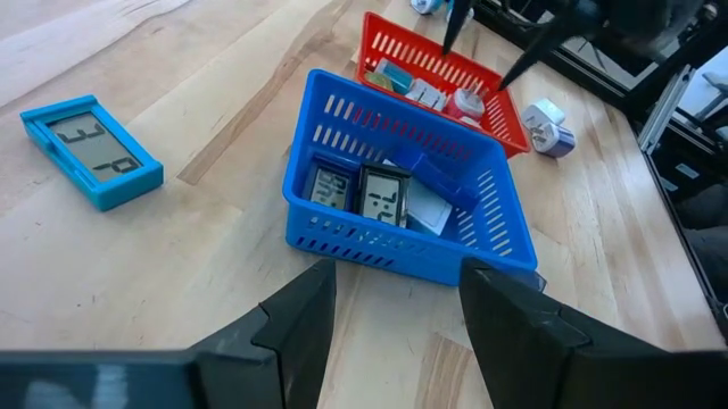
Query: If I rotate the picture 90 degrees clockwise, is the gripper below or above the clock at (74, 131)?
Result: Below
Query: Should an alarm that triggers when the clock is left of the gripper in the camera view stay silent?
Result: No
